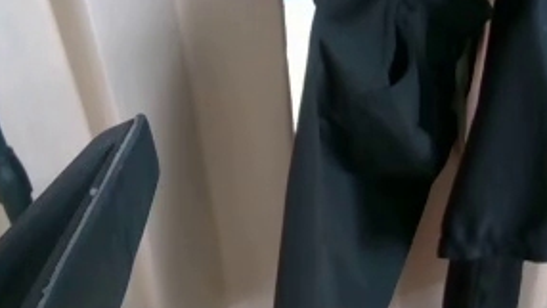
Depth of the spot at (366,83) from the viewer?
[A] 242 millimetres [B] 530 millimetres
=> [B] 530 millimetres
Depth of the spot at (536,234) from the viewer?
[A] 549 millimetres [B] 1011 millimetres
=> [A] 549 millimetres
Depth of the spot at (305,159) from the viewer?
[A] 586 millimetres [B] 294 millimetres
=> [A] 586 millimetres
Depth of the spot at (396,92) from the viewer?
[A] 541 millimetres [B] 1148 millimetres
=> [A] 541 millimetres
